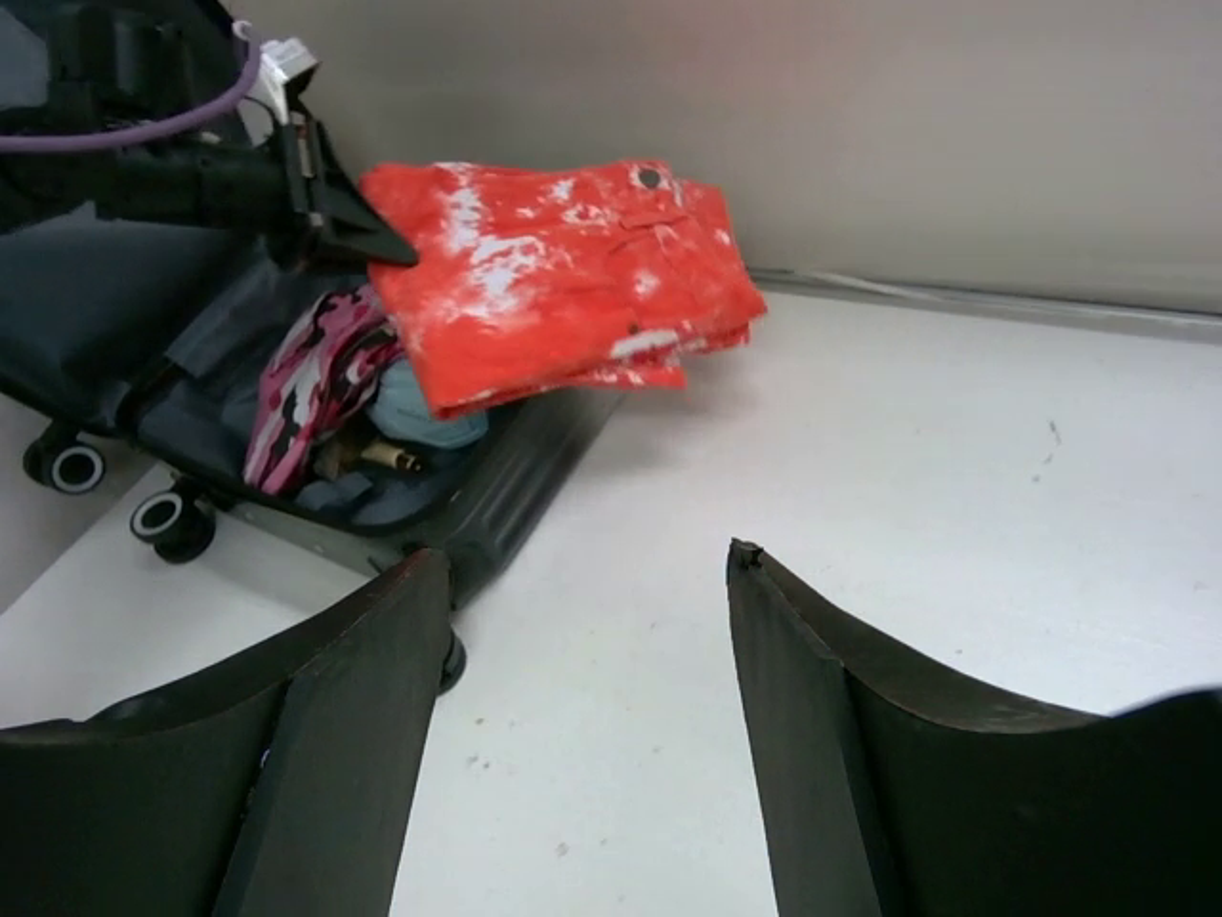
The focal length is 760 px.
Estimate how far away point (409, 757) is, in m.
0.120
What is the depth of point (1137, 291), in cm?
64.1
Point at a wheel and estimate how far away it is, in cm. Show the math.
Location: (172, 524)
Opposite edges: (144, 502), (203, 550)
Size in pixels = √((203 − 144)² + (550 − 502)²) = 76 px
Actual size ≈ 6.8 cm
Depth = focal length × actual size / size in pixels = 760 × 6.8 / 76 = 68.0 cm
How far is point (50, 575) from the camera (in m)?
0.740
